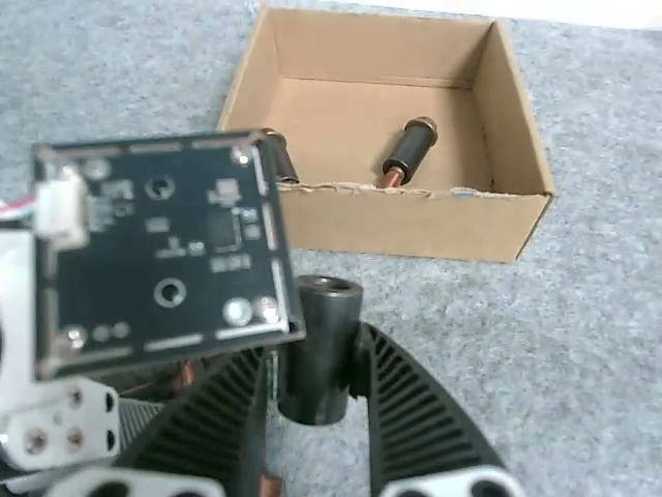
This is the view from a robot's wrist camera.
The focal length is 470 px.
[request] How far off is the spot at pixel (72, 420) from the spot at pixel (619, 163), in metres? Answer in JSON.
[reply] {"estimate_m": 0.338}
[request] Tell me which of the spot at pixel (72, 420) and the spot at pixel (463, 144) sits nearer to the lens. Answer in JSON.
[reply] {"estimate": "spot at pixel (72, 420)"}
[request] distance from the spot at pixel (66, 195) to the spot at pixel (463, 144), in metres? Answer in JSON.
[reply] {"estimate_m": 0.275}
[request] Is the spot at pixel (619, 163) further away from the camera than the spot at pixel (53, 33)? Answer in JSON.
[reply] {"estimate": false}
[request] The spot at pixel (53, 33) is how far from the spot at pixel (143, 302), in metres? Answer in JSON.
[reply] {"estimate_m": 0.417}
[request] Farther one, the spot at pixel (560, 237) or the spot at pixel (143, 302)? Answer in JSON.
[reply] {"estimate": "spot at pixel (560, 237)"}
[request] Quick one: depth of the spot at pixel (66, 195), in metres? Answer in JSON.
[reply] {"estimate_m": 0.074}
